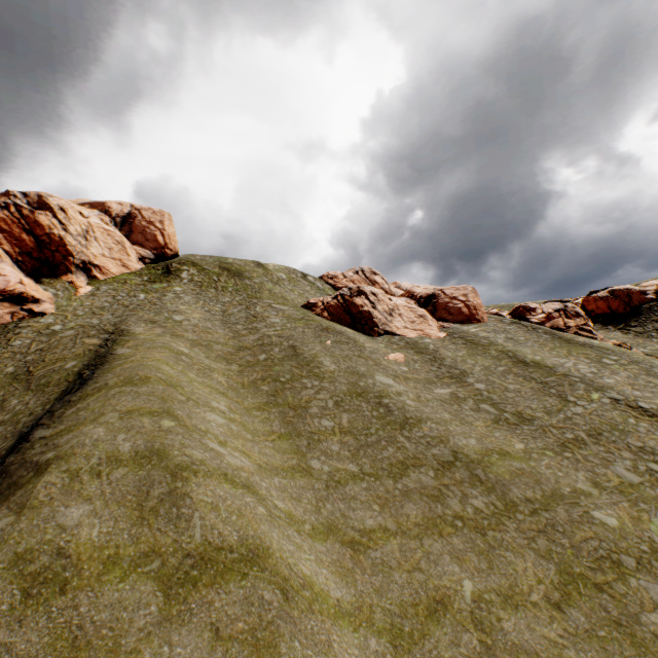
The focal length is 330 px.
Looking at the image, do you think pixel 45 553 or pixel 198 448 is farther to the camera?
pixel 198 448

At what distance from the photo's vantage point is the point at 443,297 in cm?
4706

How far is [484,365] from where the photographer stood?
31.7 m

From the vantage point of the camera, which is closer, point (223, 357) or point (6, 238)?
point (223, 357)

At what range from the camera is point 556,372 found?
97.9 ft

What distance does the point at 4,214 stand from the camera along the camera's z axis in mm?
35719

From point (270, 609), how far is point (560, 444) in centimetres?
2074

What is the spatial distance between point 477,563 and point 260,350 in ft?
73.3

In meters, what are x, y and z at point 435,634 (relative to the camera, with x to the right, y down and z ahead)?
(3.52, 10.12, 10.89)

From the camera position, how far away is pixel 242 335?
33.6m

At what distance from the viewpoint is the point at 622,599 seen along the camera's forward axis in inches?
500

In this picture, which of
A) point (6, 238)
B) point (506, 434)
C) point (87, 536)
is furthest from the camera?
point (6, 238)

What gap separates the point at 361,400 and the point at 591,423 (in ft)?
53.5

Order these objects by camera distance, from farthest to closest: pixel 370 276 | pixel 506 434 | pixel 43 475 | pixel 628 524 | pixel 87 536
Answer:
pixel 370 276 > pixel 506 434 > pixel 628 524 > pixel 43 475 > pixel 87 536

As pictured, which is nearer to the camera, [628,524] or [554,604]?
[554,604]

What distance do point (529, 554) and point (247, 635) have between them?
12.4 metres

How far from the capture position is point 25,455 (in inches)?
506

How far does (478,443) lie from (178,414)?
17542mm

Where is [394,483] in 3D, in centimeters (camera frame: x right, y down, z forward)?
(340, 806, 1714)

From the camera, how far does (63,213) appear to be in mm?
40250

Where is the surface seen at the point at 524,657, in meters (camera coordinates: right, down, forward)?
(6.33, 10.62, 10.64)

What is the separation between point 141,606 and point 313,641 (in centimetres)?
467

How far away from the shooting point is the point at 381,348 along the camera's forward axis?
3525cm
